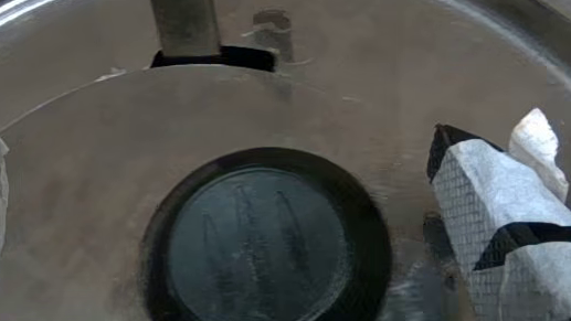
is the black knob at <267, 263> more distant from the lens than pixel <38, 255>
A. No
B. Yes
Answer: A
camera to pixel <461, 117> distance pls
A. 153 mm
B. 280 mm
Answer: A
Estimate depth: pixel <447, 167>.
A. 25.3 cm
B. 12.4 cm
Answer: B
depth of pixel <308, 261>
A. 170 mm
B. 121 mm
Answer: B
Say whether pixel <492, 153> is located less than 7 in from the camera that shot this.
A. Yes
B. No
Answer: A
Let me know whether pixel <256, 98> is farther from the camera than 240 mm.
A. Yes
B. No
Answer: B
